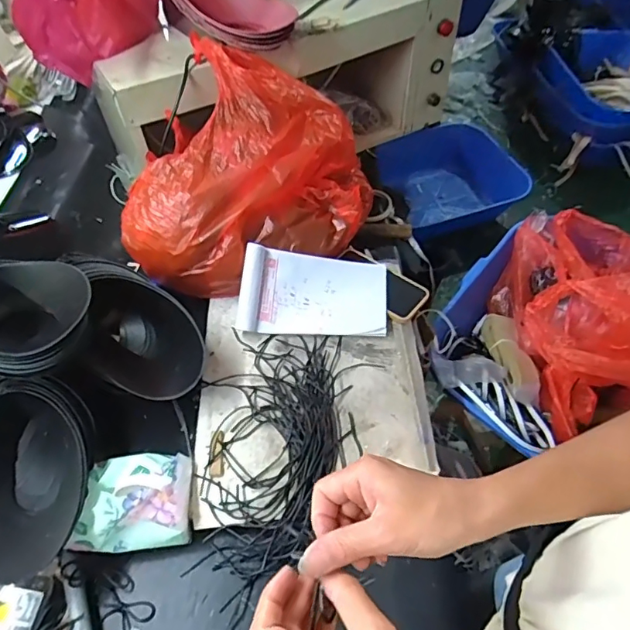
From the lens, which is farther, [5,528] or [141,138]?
[141,138]

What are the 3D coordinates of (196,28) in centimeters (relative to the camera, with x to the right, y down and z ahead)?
(-19.1, -46.1, 80.2)

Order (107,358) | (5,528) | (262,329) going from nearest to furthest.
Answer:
(5,528) < (107,358) < (262,329)

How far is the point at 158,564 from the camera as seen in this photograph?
1.942 ft

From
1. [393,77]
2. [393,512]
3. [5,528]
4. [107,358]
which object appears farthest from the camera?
[393,77]

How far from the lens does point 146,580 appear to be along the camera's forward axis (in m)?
0.582

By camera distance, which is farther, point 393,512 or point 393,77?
point 393,77

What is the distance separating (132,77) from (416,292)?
0.552 meters

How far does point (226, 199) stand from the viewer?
724mm

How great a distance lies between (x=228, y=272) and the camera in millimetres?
752

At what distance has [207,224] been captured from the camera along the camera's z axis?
28.51 inches

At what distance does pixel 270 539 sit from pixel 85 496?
218 mm

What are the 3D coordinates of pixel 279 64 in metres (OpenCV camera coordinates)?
(-0.059, -0.419, 0.835)

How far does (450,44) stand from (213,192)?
0.613 m

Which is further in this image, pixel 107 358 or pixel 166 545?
pixel 107 358

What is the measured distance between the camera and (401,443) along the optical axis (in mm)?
643

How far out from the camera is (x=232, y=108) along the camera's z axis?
76.1 centimetres

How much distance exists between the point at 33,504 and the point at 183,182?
457 mm

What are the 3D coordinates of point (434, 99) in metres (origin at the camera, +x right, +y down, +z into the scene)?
(0.257, -0.463, 1.072)

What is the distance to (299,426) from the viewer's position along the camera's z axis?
64.9 cm

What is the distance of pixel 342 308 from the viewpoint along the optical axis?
773 millimetres

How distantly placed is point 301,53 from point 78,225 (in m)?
0.500

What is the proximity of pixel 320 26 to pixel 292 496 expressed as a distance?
0.759m
